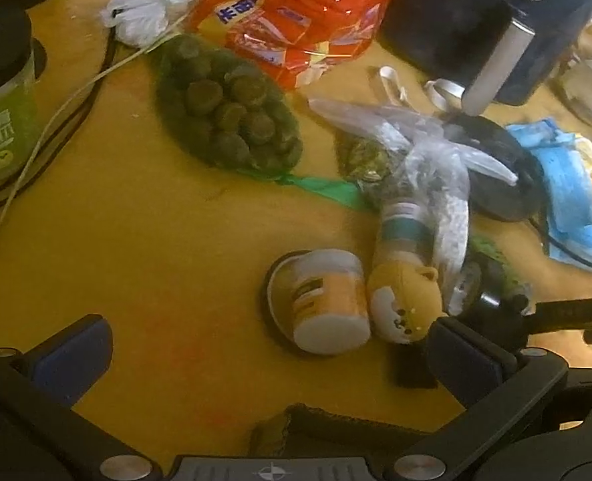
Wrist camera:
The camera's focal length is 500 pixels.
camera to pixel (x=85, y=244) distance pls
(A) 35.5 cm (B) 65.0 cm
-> A
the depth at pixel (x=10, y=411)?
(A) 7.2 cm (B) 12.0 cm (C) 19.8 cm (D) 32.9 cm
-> A
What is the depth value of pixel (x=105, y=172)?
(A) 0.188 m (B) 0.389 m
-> B
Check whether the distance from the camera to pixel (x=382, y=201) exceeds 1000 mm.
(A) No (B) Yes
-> A
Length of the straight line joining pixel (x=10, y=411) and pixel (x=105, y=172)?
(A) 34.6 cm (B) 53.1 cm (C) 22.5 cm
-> A
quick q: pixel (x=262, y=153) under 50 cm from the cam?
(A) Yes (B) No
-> A
